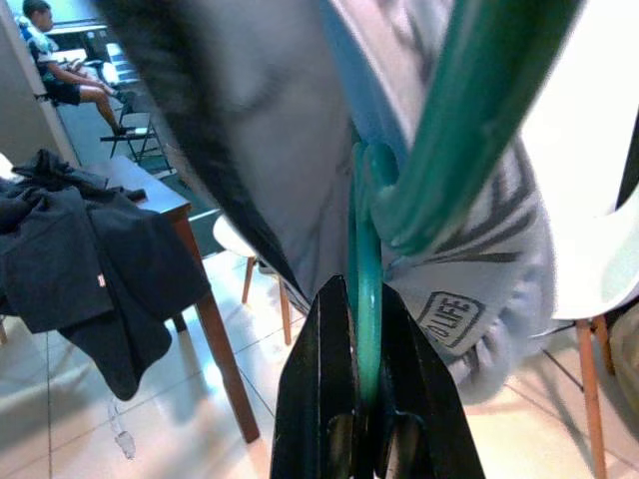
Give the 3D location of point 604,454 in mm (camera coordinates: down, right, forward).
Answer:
(480, 617, 862)

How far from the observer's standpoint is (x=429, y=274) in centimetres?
11.5

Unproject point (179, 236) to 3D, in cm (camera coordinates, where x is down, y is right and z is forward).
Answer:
(0.9, -26.3, 77.1)

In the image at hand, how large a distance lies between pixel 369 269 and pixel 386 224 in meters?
0.012

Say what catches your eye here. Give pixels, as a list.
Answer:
- hanger (366, 249)
- garment (301, 151)

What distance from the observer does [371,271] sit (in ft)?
0.252

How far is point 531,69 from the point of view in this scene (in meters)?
0.057

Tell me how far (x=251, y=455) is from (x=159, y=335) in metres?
0.490

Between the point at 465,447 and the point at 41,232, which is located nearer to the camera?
the point at 465,447

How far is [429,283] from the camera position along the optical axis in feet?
0.383

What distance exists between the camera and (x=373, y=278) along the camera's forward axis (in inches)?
3.02

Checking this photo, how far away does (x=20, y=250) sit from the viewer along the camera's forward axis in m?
0.668

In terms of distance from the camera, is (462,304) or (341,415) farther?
(462,304)

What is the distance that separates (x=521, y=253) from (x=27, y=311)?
2.521ft

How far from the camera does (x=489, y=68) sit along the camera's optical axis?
0.056 m

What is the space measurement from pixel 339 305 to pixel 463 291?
0.052 metres

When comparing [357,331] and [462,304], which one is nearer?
[357,331]

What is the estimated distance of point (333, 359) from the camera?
7.0 centimetres
